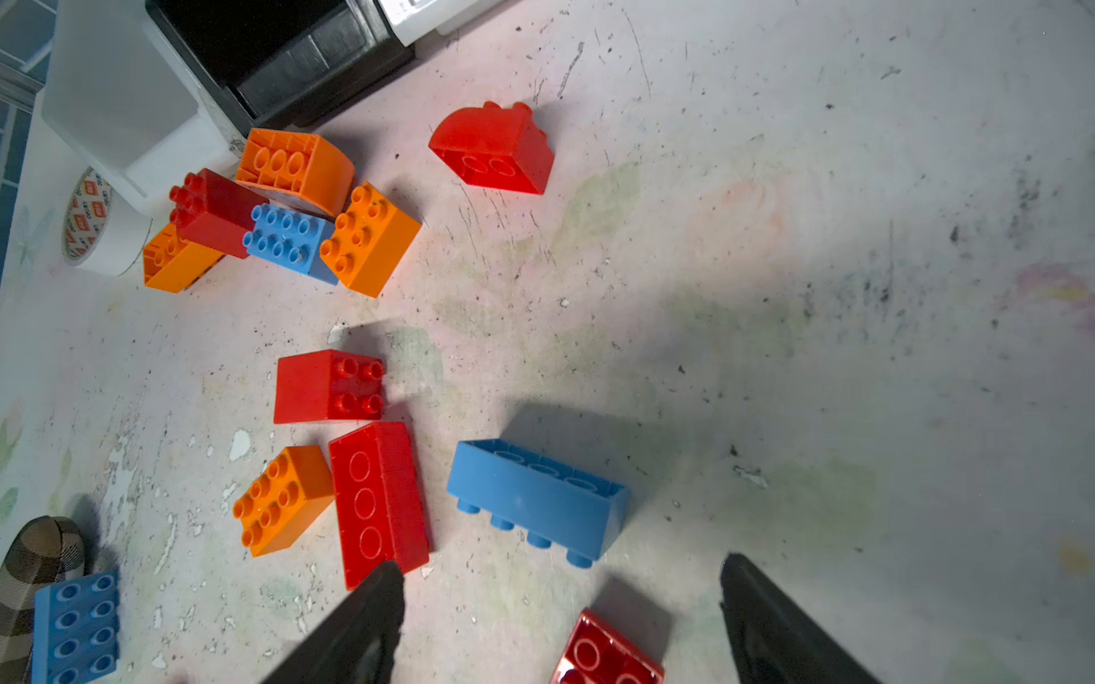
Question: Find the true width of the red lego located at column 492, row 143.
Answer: 3.8 centimetres

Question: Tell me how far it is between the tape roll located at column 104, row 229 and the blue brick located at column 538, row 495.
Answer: 43.1 centimetres

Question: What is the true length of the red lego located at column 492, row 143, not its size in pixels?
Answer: 5.6 centimetres

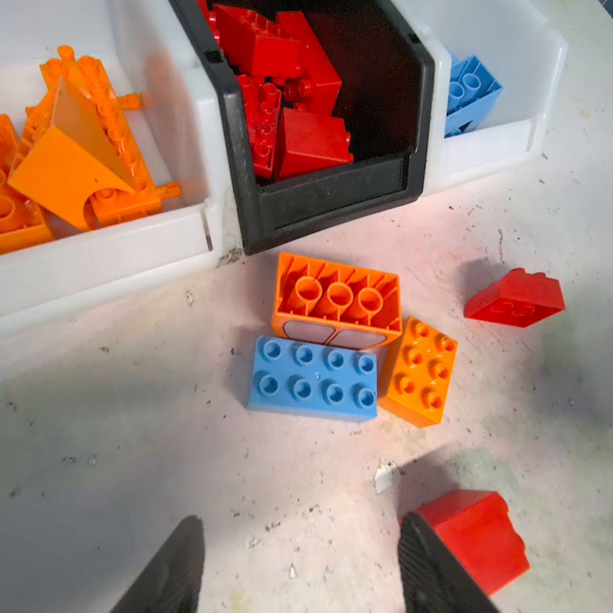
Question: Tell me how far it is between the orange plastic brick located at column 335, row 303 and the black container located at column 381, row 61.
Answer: 13.9 centimetres

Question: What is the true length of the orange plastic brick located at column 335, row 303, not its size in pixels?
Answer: 6.3 centimetres

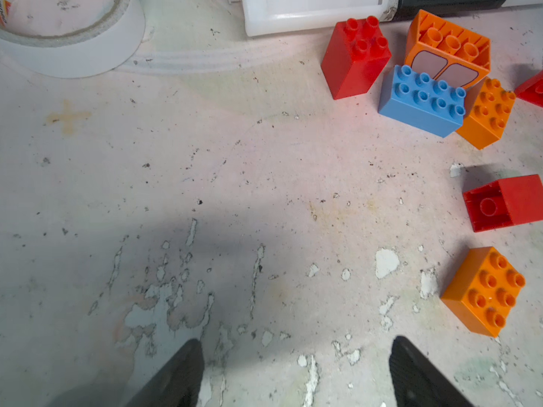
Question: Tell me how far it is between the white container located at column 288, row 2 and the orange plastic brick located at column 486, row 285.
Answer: 22.3 centimetres

